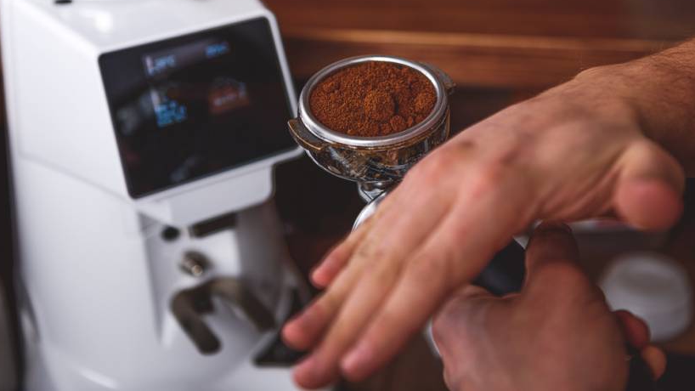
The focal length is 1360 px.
Q1. I'd like to know which is nearer the camera: the grinder display screen at (x=196, y=104) or the silver metal ring at (x=383, y=138). Use a full sentence.
A1. Of the silver metal ring at (x=383, y=138) and the grinder display screen at (x=196, y=104), the one nearer the lens is the silver metal ring.

Q2. Distance of the mound of coffee grounds at (x=373, y=99) from the lens? (Unit: m) Use a full sentence.
A2. Along the camera's viewing axis, the mound of coffee grounds at (x=373, y=99) is 0.613 m out.

Q3. How far away from the viewer does the surface at (x=152, y=195) sit? (Unit: m) Use a full sentence.
A3. The camera sees the surface at (x=152, y=195) at a depth of 0.814 m.

Q4. Compute the depth of the surface at (x=112, y=59) in camera coordinates. (Unit: m) Use a full sentence.
A4. The surface at (x=112, y=59) appears at a camera distance of 0.786 m.

Q5. depth of the surface at (x=245, y=167)
(Unit: m) Use a full sentence.
A5. The surface at (x=245, y=167) is at a depth of 0.847 m.

Q6. Between the silver metal ring at (x=383, y=138) and the mound of coffee grounds at (x=373, y=99), what's the distance? (Unit: m) Use a full sentence.
A6. From the silver metal ring at (x=383, y=138) to the mound of coffee grounds at (x=373, y=99) it is 0.026 m.

